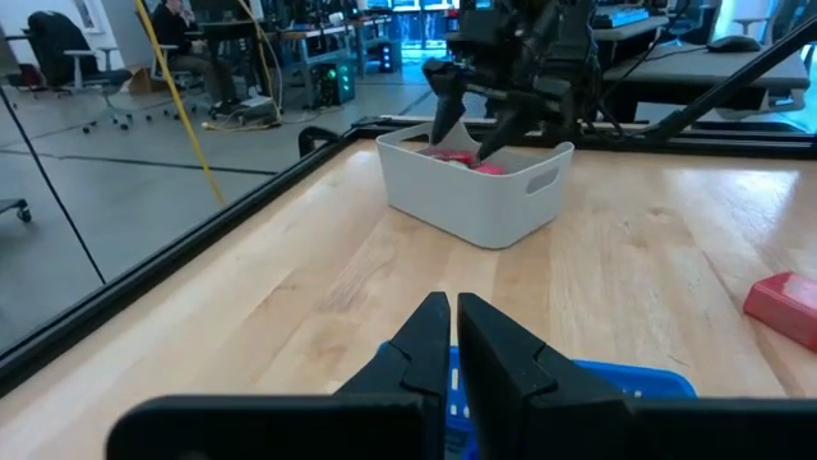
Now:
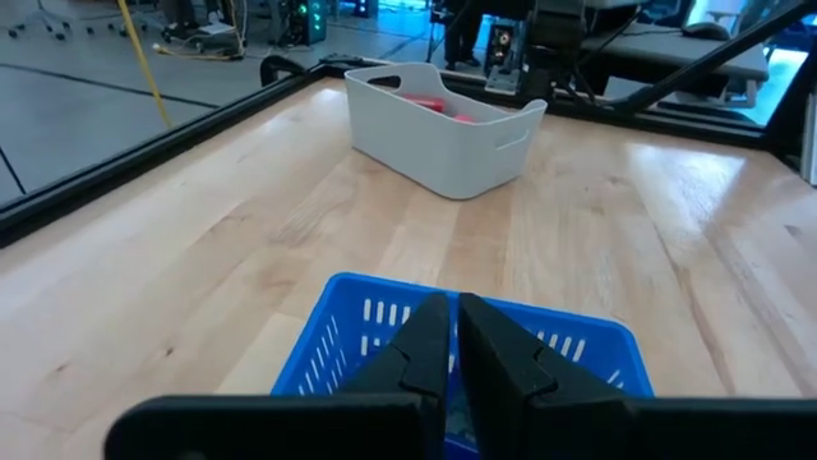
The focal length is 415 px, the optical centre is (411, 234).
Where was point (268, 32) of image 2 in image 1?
[302, 98]
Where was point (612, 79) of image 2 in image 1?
[641, 105]
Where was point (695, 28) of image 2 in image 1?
[721, 43]
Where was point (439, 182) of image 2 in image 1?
[476, 233]
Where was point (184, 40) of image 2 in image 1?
[228, 115]
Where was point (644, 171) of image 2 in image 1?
[686, 198]
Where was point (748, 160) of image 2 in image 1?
[802, 173]
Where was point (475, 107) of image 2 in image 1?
[502, 157]
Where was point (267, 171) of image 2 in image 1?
[312, 239]
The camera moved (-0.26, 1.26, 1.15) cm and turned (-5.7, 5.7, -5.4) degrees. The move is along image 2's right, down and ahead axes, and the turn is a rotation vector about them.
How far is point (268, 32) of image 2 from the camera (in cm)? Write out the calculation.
Match in image 1: (302, 98)
Lens distortion: small
Corrected for the turn = (302, 98) rotated by (5.7, -5.7, 5.4) degrees = (268, 33)
Shift in y = 33 - 32 = 1 px, too small to triangulate
Depth ≈ 458.0 cm
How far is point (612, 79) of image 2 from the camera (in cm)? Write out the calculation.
Match in image 1: (641, 105)
Lens distortion: small
Corrected for the turn = (641, 105) rotated by (5.7, -5.7, 5.4) degrees = (609, 86)
Shift in y = 86 - 79 = 7 px, too small to triangulate
Depth ≈ 94.4 cm
